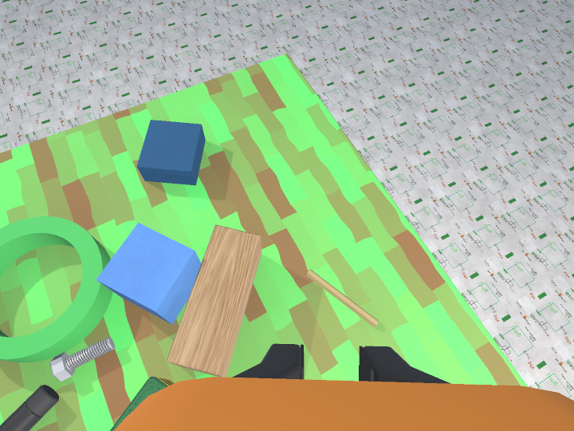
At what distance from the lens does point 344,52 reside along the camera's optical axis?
1.75 meters

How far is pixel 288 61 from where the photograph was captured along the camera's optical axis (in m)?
0.41

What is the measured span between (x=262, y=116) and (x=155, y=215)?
0.14 m

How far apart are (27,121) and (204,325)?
65.09 inches

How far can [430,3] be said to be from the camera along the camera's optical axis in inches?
75.68

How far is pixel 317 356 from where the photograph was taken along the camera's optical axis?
28.1 centimetres

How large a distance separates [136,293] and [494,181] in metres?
1.53

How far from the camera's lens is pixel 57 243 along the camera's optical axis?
0.31 m

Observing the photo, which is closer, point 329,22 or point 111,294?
point 111,294

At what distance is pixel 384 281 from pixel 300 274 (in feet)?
0.22

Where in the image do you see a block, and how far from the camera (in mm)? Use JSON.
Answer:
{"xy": [217, 302], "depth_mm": 256}

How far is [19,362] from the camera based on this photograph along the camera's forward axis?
272 millimetres

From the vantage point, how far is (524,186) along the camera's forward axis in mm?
1470

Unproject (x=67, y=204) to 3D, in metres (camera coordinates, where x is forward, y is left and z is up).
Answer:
(0.327, 0.188, 0.009)

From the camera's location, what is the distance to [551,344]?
1214mm

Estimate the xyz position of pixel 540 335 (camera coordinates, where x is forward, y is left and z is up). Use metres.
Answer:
(1.225, -0.811, -0.384)

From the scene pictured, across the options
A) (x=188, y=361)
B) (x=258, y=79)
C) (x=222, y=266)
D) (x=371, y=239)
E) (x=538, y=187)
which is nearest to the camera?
(x=188, y=361)

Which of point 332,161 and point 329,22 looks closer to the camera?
point 332,161

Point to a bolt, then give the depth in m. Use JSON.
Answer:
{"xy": [76, 360], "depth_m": 0.263}
